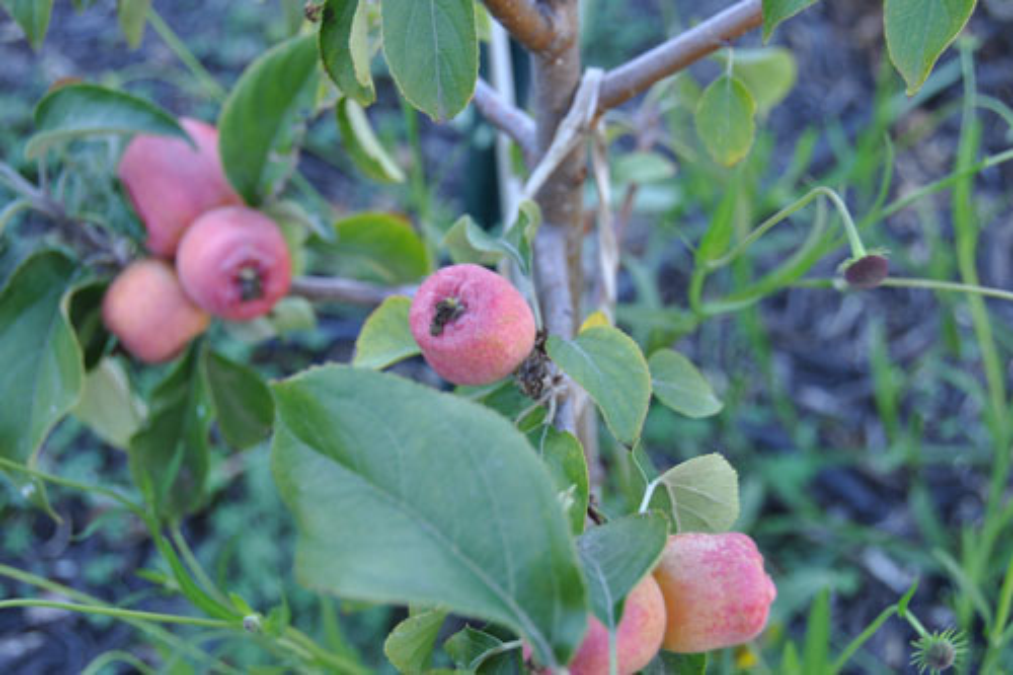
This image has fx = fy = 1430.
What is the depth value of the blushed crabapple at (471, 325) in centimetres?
29.9 cm

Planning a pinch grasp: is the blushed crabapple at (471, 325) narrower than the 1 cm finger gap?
nope

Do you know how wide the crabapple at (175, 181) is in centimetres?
3.5 cm

